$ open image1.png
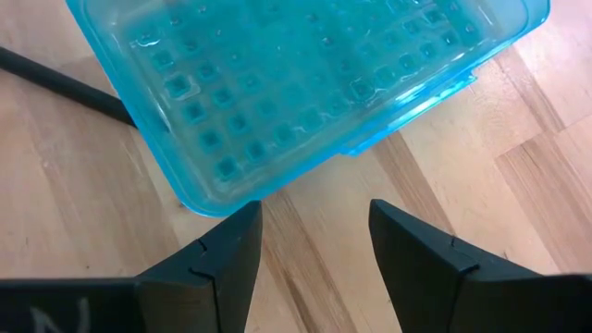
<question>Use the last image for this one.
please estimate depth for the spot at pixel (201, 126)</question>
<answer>Approx. 5.8 in</answer>
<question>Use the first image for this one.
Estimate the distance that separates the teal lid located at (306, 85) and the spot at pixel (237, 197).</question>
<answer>Approx. 2.7 in</answer>
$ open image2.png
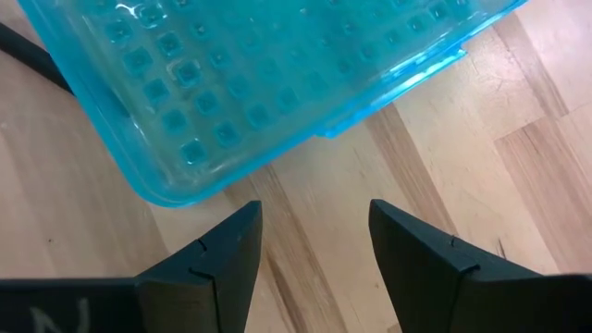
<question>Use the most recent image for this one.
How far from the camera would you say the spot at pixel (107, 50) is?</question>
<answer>Approx. 5.4 in</answer>
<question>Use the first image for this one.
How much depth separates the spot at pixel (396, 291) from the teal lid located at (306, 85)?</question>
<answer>Approx. 3.0 in</answer>
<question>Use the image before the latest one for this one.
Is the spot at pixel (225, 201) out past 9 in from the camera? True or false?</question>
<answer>False</answer>
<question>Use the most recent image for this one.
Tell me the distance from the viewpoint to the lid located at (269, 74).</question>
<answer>Approx. 5.8 in</answer>
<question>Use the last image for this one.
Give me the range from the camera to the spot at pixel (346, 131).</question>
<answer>Approx. 6.0 in</answer>
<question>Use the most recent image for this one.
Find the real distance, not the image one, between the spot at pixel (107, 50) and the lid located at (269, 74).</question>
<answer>Approx. 3.0 in</answer>
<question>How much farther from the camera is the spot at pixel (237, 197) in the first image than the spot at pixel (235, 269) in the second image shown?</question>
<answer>2.9 in</answer>
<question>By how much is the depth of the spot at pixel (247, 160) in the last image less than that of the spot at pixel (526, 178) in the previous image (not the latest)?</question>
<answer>1.3 in</answer>
